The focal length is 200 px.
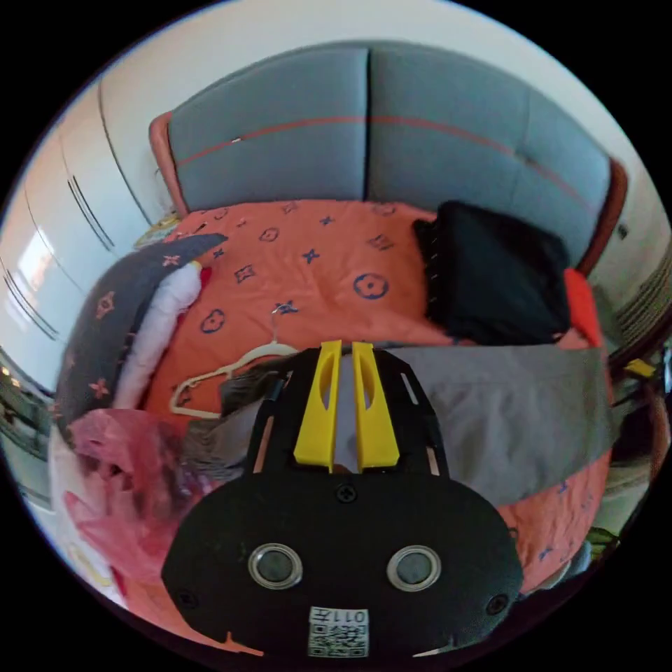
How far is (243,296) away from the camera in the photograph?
427 millimetres

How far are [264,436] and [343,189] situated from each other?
76.8cm

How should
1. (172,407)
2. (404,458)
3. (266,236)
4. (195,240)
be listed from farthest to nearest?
(266,236) > (195,240) > (172,407) > (404,458)

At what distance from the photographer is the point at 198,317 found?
16.19 inches

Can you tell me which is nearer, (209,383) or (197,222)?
(209,383)

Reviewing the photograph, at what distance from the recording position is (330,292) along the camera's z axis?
1.340 feet

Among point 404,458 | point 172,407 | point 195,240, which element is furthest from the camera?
point 195,240

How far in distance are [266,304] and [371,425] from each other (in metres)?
0.39

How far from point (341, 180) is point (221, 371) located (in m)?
0.69

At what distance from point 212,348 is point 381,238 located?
0.49 metres

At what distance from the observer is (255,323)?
38.4 centimetres

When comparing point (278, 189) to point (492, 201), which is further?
point (278, 189)

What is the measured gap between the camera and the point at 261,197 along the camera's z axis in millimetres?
643

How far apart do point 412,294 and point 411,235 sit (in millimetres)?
216

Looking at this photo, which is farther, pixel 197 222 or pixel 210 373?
pixel 197 222

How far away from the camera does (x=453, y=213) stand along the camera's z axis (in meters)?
0.35

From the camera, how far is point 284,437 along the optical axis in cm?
6.7

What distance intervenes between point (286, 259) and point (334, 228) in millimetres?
172

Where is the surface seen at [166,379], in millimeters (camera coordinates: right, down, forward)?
(-393, 85, 340)

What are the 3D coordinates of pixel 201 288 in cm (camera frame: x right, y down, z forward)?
(-38.2, -14.9, 46.0)

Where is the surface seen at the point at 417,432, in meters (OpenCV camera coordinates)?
(0.030, 0.035, 0.067)

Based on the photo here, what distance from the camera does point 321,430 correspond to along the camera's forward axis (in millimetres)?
70

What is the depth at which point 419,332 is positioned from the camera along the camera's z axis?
35.1cm
